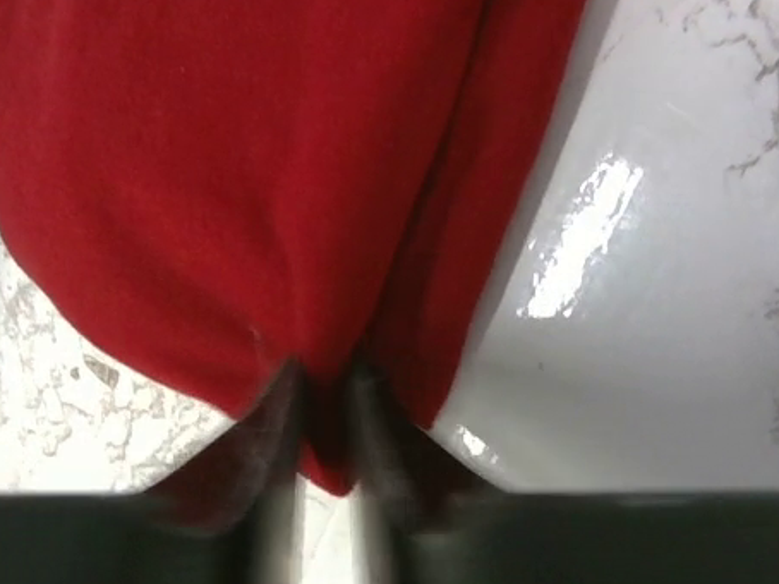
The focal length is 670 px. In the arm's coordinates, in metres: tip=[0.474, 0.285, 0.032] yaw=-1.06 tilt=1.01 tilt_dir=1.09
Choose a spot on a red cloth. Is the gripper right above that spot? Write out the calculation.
Red cloth: at (256, 91)
Spot straight below the gripper: (326, 375)
Gap right in the image ≈ -0.015 m
Gap up in the image ≈ 0.063 m
Image right, in the arm's axes = (cos(yaw), sin(yaw)) = (cos(-1.06), sin(-1.06)) = (0.489, -0.872)
Image up, in the arm's axes = (-sin(yaw), cos(yaw)) = (0.872, 0.489)
Move = gap right × image right + gap up × image up = -0.015 × (0.489, -0.872) + 0.063 × (0.872, 0.489) = (0.048, 0.044) m
New position = tip + move = (0.474, 0.285) + (0.048, 0.044) = (0.522, 0.329) m
Distance to move = √(0.048² + 0.044²) = 0.065 m
Lined up (within 0.02 m)? 0.065 ≥ 0.02, so no
